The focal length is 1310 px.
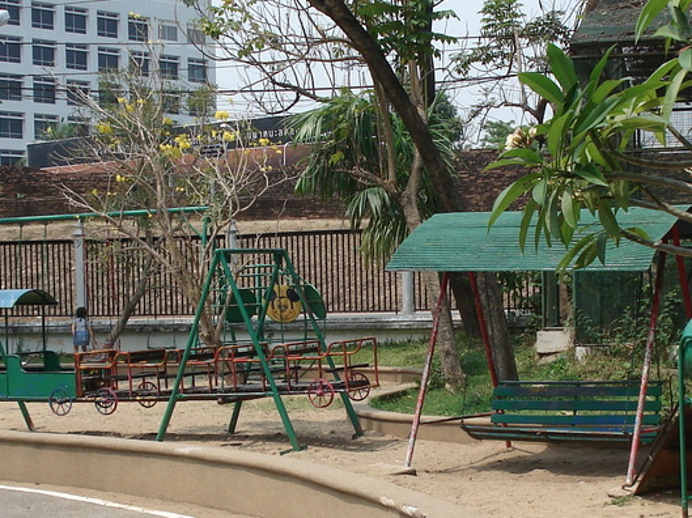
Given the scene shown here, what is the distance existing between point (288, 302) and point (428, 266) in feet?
30.0

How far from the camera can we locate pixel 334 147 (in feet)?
78.1

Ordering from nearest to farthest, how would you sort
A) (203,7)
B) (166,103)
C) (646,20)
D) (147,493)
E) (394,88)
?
(646,20) < (147,493) < (394,88) < (203,7) < (166,103)

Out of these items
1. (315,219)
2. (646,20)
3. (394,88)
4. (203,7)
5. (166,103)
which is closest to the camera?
(646,20)

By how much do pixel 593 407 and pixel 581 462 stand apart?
1395mm

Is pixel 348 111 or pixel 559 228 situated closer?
pixel 559 228

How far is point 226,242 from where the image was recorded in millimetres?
23837

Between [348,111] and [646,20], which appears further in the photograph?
[348,111]

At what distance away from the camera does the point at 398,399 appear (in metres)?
19.3

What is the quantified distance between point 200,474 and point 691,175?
6691 mm

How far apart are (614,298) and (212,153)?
1618 cm

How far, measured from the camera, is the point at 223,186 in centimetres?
2493

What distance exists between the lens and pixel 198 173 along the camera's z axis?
27.2m

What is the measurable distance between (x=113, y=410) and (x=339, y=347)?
345cm

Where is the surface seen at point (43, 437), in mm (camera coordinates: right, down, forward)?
(-3310, 1959, 14384)

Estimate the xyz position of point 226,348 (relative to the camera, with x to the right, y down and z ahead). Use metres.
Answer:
(-1.44, 1.09, 15.96)

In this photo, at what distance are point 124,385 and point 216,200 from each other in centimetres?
472

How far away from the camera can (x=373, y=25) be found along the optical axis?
1634 cm

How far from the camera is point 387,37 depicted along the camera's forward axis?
53.5ft

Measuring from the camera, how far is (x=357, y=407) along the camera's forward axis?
18349mm

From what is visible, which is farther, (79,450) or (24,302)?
(24,302)

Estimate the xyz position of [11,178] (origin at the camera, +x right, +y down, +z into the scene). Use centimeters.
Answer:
(-1142, -271, 4550)

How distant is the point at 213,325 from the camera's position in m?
23.3
